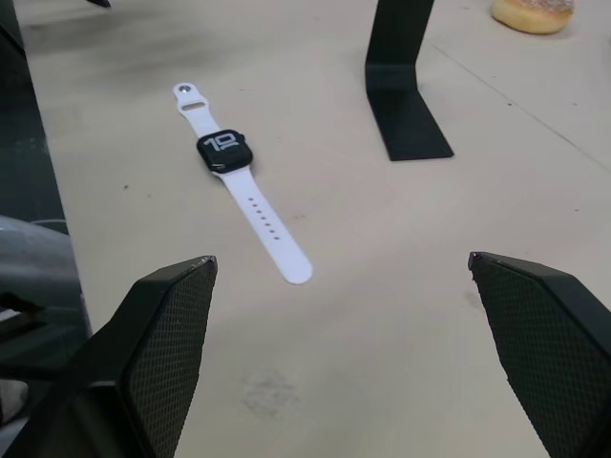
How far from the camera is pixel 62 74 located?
35.3 cm

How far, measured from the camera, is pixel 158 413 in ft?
0.212

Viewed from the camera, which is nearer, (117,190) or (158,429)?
(158,429)

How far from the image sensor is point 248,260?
9.34 inches

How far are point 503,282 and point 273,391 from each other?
13.9 centimetres

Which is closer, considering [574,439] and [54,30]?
[574,439]

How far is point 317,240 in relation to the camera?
0.248 m

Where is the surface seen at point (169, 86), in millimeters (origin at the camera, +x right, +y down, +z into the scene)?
(-126, -129, 346)

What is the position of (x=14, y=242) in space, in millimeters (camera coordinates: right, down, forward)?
(-300, 19, 382)

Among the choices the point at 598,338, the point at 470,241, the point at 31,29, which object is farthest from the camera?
the point at 31,29

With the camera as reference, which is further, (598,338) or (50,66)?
(50,66)

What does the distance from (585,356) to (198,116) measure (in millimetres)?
314

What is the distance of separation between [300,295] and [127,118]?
219 millimetres

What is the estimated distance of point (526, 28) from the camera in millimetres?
446

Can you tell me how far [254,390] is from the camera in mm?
190

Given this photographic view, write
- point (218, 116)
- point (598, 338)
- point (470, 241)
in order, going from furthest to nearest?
point (218, 116) > point (470, 241) > point (598, 338)

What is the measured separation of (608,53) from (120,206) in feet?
1.796

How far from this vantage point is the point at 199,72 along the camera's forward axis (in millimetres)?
361

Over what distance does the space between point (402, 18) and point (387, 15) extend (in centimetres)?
1.4

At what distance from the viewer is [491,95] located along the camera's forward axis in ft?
1.196

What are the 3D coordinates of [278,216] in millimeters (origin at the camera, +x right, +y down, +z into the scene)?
(-18, -6, 260)

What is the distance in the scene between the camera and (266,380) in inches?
7.61

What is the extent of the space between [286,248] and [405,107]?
0.186 meters
